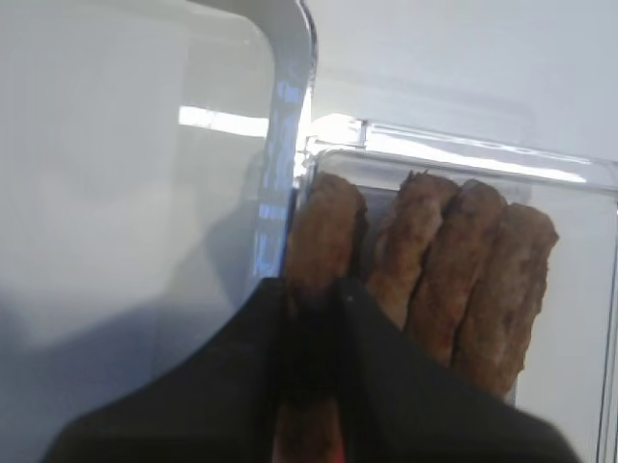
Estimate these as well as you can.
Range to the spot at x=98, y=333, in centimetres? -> Approximately 17.7 cm.
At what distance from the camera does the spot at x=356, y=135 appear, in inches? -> Approximately 7.3 in.
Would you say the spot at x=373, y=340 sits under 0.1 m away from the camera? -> Yep.
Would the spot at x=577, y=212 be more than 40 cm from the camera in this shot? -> Nope.
